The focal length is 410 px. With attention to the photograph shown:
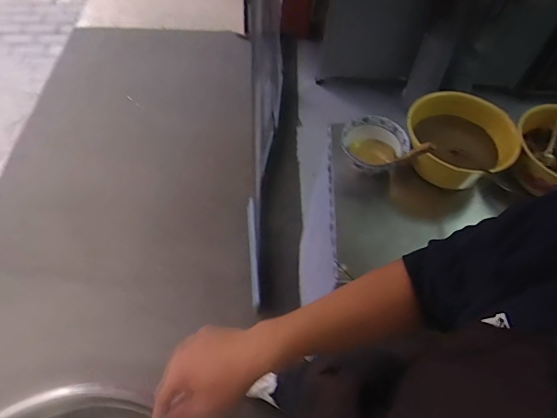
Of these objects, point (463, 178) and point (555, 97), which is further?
point (555, 97)

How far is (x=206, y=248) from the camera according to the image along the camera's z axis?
176.4cm

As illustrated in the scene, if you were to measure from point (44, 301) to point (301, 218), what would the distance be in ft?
3.801

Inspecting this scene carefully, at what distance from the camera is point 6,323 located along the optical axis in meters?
1.598

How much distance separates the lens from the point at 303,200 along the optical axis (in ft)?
6.983

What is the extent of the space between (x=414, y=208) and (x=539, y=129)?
36.5 centimetres

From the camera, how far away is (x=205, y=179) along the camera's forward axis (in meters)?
1.825

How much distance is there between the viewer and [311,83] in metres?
2.435

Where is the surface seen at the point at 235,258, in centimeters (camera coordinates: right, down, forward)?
(-18.3, 20.9, 174.4)

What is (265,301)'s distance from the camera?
5.609 feet

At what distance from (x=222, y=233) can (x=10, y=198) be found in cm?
84.7

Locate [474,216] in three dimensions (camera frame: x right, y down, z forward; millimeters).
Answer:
(478, 18, 1000)

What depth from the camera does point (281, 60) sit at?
7.523ft

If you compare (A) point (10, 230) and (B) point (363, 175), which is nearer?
(B) point (363, 175)

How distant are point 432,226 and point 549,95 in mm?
1485

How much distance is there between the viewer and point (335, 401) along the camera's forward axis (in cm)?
57.6

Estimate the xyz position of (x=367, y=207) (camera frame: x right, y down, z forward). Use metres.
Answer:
(0.219, -0.004, 1.010)

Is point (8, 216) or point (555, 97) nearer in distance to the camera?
point (8, 216)

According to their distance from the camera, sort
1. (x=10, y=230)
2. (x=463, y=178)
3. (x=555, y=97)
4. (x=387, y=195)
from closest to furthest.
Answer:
(x=463, y=178), (x=387, y=195), (x=10, y=230), (x=555, y=97)

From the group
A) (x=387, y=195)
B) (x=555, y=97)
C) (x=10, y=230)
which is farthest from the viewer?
(x=555, y=97)

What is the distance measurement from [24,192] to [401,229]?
1.483 m

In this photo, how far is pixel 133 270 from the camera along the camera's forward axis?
1701 millimetres

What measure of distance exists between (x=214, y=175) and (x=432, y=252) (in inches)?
57.80
